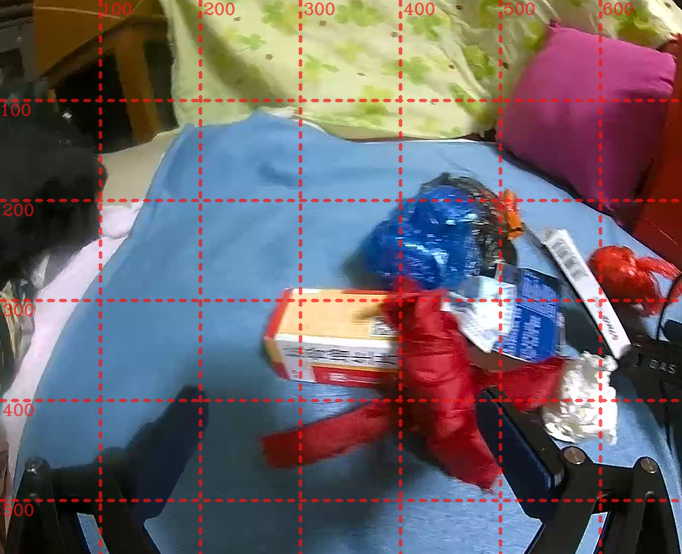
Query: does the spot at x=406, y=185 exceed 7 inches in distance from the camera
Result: yep
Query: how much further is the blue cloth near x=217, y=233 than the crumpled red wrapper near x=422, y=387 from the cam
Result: 8.4 inches
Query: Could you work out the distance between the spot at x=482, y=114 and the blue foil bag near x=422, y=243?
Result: 28.1 inches
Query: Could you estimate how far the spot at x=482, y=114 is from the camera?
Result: 27.6 inches
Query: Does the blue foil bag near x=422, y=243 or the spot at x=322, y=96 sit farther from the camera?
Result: the spot at x=322, y=96
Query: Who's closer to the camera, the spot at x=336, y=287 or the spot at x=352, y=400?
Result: the spot at x=352, y=400
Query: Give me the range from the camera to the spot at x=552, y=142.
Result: 16.1 inches
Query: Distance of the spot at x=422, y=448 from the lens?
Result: 6.3 inches
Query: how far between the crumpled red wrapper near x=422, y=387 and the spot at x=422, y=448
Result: 1.9 inches
